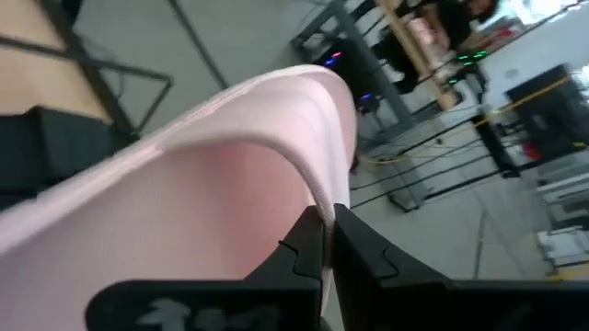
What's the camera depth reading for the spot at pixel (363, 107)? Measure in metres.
2.51 metres
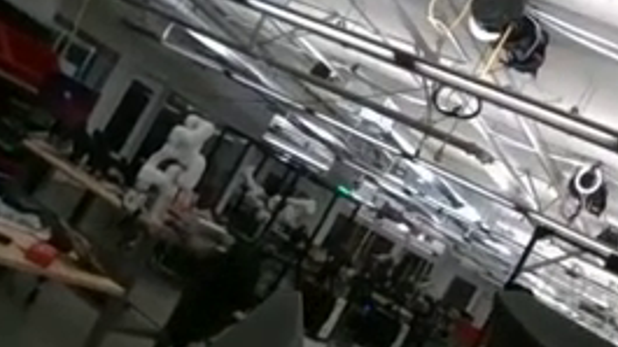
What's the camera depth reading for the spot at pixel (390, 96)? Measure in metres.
5.45 metres
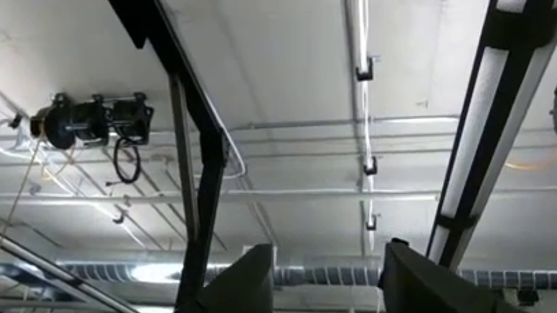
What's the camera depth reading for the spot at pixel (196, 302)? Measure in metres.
0.07 metres
